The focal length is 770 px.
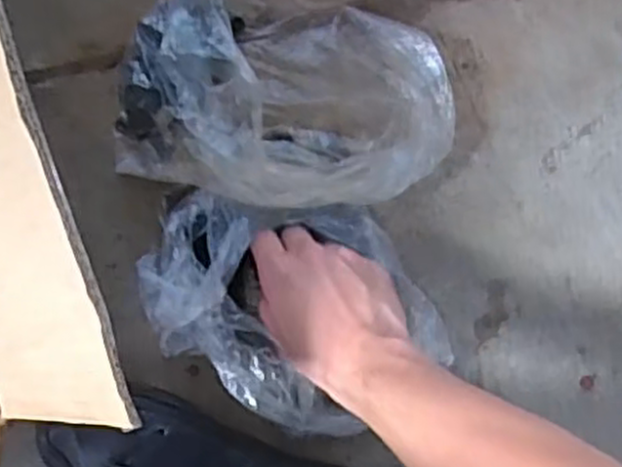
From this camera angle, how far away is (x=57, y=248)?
342mm

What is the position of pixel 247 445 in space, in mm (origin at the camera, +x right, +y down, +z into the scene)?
(-46, 152, 548)

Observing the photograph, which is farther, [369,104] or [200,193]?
[369,104]

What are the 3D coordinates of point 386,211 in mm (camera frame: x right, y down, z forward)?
(56, -16, 574)

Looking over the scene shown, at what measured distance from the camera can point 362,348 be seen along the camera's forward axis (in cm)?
41.9

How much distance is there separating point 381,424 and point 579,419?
0.274 metres

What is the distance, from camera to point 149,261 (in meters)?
0.508

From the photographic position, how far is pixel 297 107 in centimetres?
57.5

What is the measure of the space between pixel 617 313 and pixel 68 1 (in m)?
0.473

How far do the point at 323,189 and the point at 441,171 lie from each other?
0.349 feet

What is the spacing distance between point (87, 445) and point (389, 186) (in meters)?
0.278

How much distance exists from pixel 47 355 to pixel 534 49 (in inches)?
16.07

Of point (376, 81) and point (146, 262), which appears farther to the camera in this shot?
point (376, 81)

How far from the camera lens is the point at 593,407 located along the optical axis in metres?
0.587

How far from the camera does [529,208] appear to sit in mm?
583

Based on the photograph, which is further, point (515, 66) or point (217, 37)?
point (515, 66)

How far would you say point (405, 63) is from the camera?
55.2 centimetres

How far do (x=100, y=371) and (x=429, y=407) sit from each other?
0.498 feet

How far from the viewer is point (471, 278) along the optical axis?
0.583 m

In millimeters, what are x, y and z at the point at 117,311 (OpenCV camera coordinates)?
(-145, 58, 574)

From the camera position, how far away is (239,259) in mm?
509
